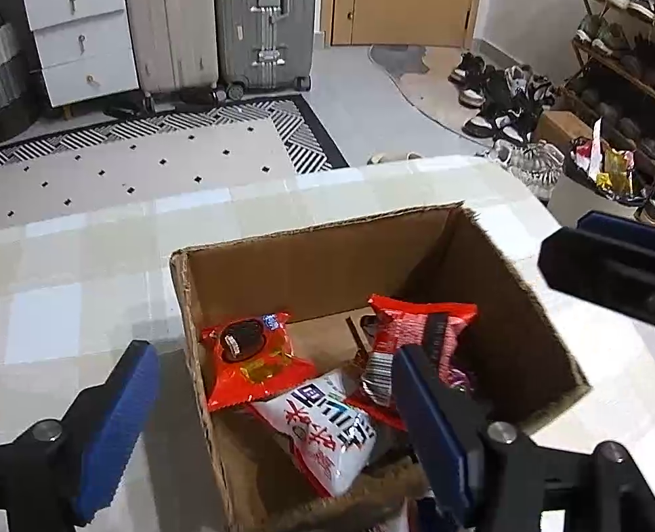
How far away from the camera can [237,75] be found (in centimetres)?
171.8

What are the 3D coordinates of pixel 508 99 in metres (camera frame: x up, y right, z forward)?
(0.847, 0.972, 1.914)

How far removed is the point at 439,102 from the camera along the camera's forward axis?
201.7cm

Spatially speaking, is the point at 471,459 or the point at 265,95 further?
the point at 265,95

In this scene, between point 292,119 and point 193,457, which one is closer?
point 193,457

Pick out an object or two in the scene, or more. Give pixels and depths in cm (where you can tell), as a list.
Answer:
- orange-red cookie pack (254, 357): 29.6 cm
- red packet (416, 336)
- white packet (328, 431)
- checked tabletop (51, 289): 36.0 cm
- cardboard box (355, 302): 36.3 cm

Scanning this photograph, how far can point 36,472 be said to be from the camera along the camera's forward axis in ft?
0.192

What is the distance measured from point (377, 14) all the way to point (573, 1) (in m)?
1.263

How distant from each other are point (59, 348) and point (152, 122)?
5.400ft

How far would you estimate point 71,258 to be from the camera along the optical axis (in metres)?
0.390

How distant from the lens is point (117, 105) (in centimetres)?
170.0

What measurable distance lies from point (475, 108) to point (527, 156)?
583mm

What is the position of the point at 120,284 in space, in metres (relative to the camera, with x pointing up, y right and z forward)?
(-0.020, -0.204, 0.377)

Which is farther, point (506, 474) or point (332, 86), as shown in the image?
point (332, 86)

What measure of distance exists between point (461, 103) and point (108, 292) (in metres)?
2.134

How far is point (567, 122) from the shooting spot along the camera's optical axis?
5.213ft

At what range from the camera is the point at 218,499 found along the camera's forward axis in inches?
10.09

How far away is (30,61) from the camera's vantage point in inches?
56.30
